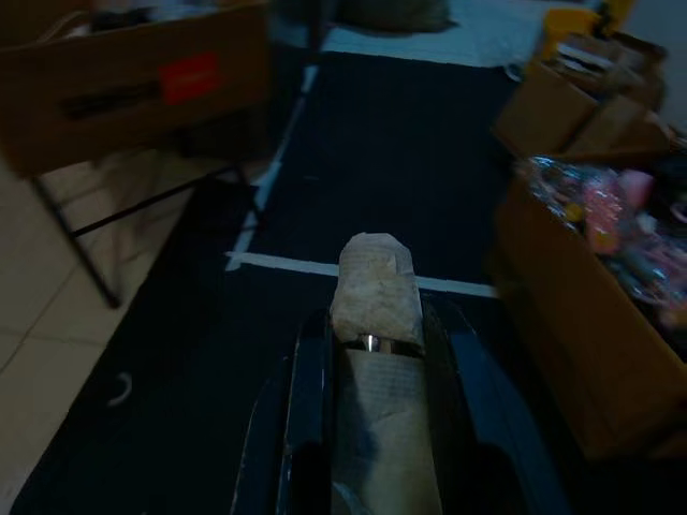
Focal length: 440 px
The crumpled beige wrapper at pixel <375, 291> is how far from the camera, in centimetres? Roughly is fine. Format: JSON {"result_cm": 10}
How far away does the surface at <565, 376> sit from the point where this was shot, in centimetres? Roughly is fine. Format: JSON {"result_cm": 81}
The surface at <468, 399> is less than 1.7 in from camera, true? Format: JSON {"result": false}
